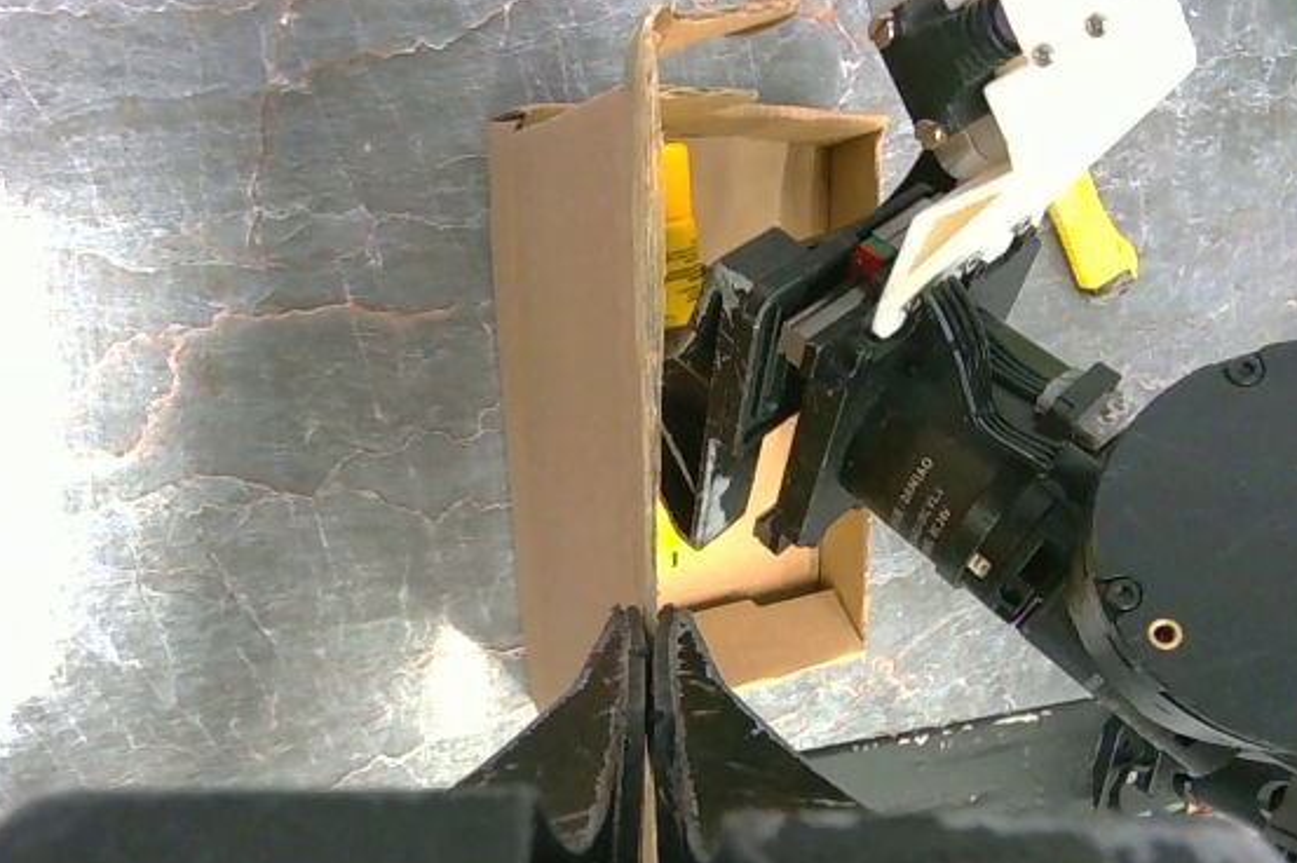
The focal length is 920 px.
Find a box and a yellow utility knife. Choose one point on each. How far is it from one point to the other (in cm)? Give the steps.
Box: pixel (747, 193), depth: about 32.3 cm
Yellow utility knife: pixel (1105, 261), depth: about 40.5 cm
Gap across the image: about 16.7 cm
Depth gap = 40.5 - 32.3 = 8.2 cm
Distance = sqrt(gap across the image^2 + depth gap^2) = sqrt(16.7^2 + 8.2^2) = 18.6 cm
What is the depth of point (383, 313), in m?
0.279
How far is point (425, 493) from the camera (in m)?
0.301
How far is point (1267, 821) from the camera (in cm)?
20.1
